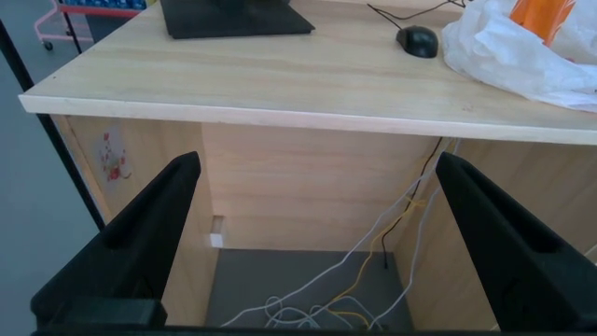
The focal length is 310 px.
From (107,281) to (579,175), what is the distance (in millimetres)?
720

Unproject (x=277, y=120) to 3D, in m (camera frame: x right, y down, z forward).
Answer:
(-0.018, -0.053, 0.305)

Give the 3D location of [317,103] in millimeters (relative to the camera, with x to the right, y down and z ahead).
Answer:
(23, -73, 317)

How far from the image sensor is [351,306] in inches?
43.85

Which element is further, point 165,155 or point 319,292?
point 319,292

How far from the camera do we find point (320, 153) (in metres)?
0.918

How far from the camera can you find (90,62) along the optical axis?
1.115ft

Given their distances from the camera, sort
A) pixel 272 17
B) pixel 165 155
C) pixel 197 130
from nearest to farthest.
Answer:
pixel 272 17 < pixel 165 155 < pixel 197 130

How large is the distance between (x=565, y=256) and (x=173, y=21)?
0.484m

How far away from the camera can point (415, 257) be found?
42.76 inches

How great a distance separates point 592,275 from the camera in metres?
0.074

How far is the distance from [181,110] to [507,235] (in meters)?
0.283

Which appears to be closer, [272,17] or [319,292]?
[272,17]

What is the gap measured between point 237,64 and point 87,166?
0.804 feet

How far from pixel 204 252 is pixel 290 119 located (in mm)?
808

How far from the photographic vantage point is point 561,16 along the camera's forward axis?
38.2 cm

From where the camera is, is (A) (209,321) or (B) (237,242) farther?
(B) (237,242)

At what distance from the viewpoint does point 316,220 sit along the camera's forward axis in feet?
3.712

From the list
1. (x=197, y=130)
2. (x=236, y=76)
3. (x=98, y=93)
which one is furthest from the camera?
(x=197, y=130)

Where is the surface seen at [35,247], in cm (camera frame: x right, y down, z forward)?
(-99.6, 28.5, 116.1)

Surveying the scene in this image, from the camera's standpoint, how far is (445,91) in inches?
14.40

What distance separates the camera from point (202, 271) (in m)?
0.976

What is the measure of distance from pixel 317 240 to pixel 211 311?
468mm
